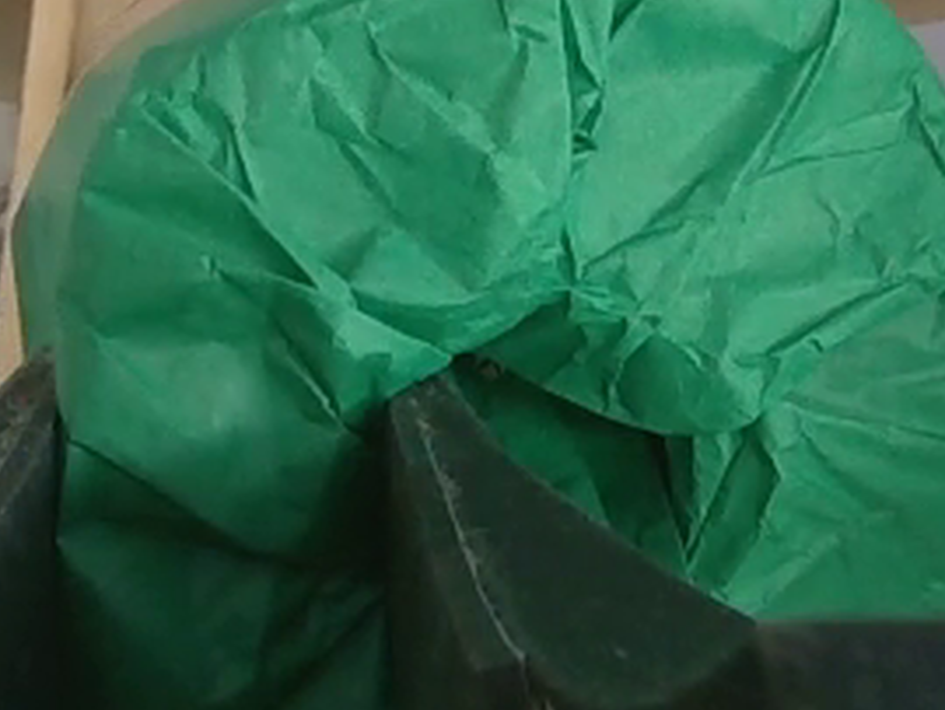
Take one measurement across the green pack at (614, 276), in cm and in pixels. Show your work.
Real size ≈ 10.4 cm
Endpoints: (74, 663), (922, 56)
Apparent size = sqrt((922 - 74)^2 + (663 - 56)^2) = 1043 px
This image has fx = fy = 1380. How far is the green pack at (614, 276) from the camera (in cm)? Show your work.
Depth = focal length * real size / apparent size = 1380 * 10.4 / 1043 = 13.8 cm
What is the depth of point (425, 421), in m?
0.116
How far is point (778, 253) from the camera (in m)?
0.135
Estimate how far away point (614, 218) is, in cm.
13.0
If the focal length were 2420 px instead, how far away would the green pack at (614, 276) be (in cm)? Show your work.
Depth = focal length * real size / apparent size = 2420 * 10.4 / 1043 = 24.1 cm
